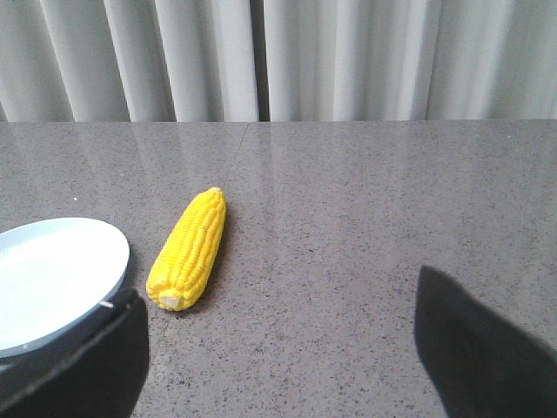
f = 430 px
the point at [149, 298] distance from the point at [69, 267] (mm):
104
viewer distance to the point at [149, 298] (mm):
410
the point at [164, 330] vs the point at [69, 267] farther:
point at [69, 267]
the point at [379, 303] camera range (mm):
391
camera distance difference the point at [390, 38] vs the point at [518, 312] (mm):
316
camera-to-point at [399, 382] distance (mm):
324
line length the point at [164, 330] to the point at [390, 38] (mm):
563
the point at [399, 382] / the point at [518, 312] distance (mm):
135
